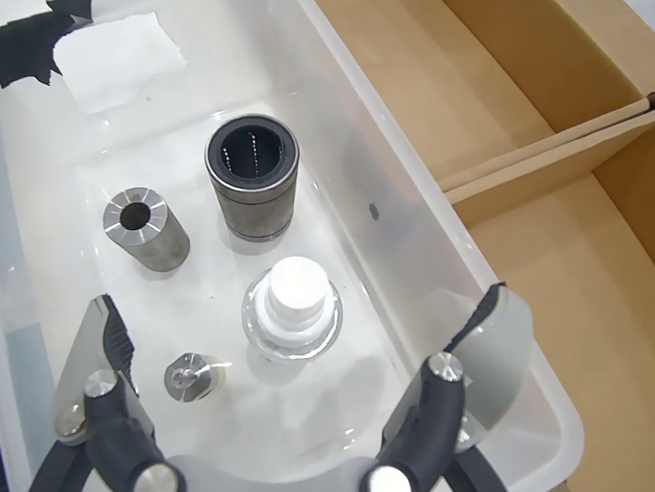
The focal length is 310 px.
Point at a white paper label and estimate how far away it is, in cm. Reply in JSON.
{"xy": [119, 72], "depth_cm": 19.9}
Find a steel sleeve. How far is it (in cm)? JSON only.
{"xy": [143, 227], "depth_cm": 17.9}
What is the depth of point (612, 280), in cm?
21.8
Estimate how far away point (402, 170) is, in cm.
13.9
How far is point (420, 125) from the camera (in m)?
0.26
